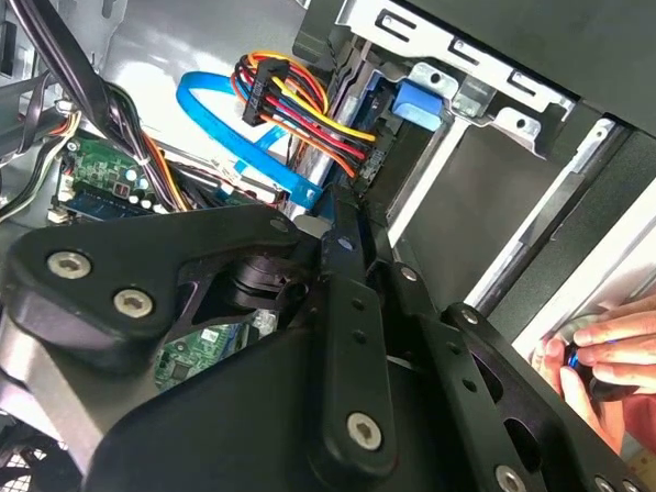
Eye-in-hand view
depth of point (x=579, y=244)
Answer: 16.2 centimetres, roughly.
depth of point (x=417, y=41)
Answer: 13.2 centimetres, roughly.
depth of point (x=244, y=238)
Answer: 9.8 centimetres, roughly.
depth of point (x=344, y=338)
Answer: 7.9 centimetres, roughly.
